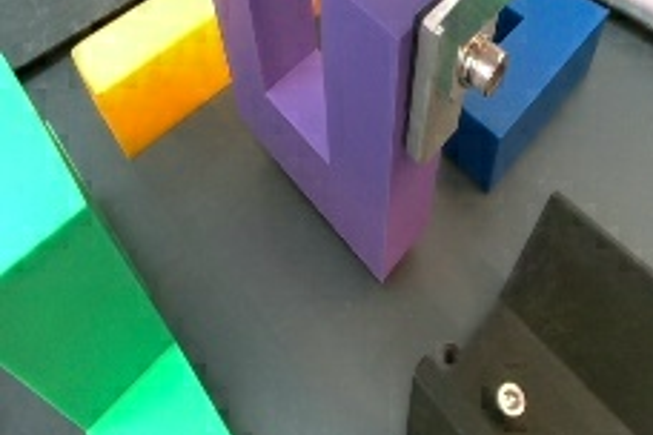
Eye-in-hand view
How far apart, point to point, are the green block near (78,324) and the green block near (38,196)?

2.7 cm

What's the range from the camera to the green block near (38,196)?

10.2 cm

